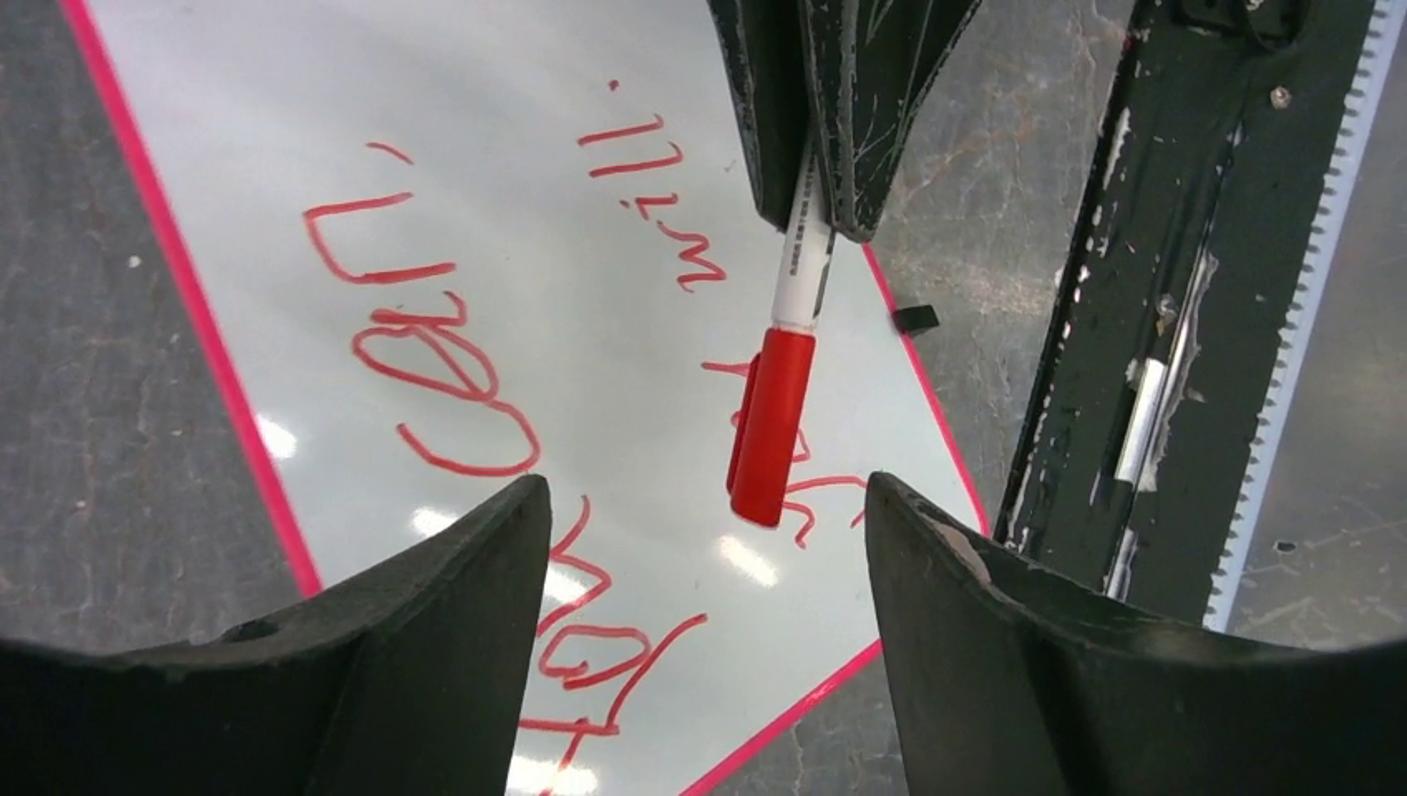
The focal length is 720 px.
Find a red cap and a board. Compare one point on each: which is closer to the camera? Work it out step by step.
Red cap: at (778, 373), depth ≈ 14.8 cm
Board: at (472, 247), depth ≈ 26.9 cm
Depths: 14.8 < 26.9
Closer: red cap
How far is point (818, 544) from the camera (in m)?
0.319
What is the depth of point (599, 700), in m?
0.251
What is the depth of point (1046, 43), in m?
0.403
